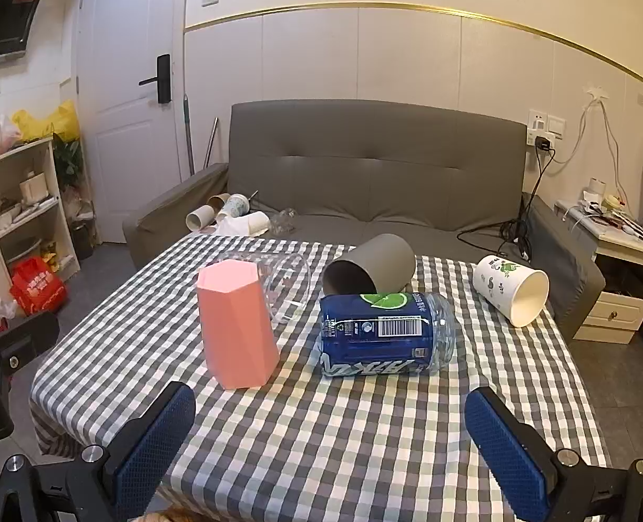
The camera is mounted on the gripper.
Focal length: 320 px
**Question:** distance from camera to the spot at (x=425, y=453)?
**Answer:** 7.7 in.

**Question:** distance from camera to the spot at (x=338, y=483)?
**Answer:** 7.0 in.

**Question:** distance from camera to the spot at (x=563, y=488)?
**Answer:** 1.7 in.

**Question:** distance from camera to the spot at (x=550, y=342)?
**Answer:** 11.7 in.

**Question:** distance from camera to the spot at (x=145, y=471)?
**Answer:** 2.4 in.

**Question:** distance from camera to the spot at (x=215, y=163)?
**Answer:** 55.5 in.

